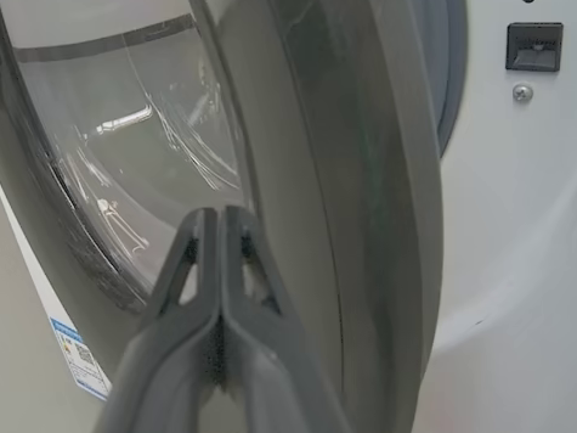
Compute the depth of point x=567, y=211 in camera coordinates. Measure in centimeters. Answer: Depth: 29.4 centimeters.
In this picture, how far from the camera is point x=526, y=91? Measure in centimeters. Answer: Somewhere near 28.0 centimeters.
depth of point x=480, y=187
Measure in centimeters. Answer: Maybe 32.0 centimeters.
